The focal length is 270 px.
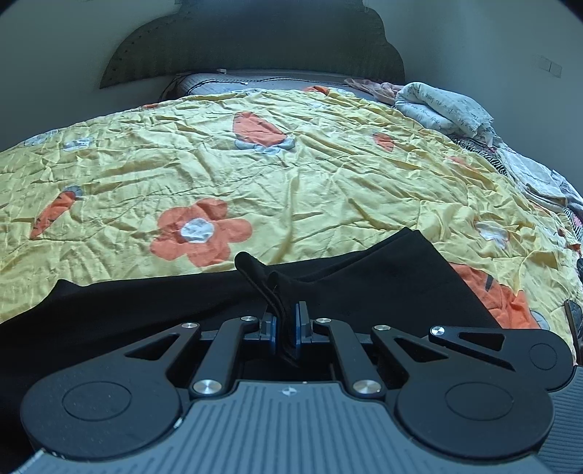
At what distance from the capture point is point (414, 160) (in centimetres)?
46.2

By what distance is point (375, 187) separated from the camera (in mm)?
350

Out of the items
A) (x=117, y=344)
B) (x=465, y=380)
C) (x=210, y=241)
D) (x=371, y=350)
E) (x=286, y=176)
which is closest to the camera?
(x=465, y=380)

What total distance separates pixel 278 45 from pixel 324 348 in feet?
5.168

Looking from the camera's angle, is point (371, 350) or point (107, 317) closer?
point (371, 350)

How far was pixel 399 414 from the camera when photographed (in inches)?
1.91

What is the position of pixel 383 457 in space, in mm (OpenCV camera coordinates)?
(18, 40, 37)

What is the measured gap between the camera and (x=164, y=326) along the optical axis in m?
0.171

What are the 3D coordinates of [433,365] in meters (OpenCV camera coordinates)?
(0.041, 0.035, 0.064)

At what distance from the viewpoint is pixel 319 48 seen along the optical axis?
1303 millimetres

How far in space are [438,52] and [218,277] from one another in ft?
7.455

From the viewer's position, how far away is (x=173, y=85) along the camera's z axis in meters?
1.031

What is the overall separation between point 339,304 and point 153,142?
0.379m

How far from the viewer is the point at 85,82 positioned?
2.752 feet

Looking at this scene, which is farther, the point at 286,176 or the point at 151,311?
the point at 286,176

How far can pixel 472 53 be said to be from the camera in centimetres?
121.8

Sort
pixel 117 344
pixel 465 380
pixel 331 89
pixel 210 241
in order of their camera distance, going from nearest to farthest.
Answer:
1. pixel 465 380
2. pixel 117 344
3. pixel 210 241
4. pixel 331 89

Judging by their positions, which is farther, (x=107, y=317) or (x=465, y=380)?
(x=107, y=317)

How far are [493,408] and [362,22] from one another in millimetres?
1985

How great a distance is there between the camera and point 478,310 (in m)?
0.197

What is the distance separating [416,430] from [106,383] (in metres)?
0.076

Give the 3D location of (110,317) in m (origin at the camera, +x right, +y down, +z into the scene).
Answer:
(-0.128, 0.053, 0.160)

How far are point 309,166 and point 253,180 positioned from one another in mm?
90
